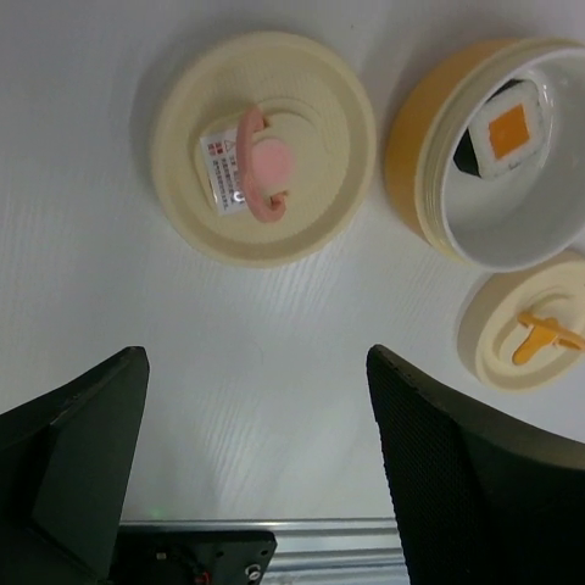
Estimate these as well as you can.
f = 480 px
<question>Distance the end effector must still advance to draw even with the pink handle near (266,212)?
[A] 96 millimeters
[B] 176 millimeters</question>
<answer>A</answer>
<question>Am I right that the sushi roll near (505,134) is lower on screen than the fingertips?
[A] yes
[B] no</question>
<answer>B</answer>
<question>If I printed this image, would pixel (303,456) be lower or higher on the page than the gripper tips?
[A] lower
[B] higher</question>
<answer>A</answer>
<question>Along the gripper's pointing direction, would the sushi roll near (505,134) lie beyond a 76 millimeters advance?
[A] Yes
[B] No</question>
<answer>A</answer>
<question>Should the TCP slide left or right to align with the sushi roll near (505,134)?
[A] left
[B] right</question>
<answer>B</answer>
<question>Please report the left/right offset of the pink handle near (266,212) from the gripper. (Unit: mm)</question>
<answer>6 millimeters to the right</answer>
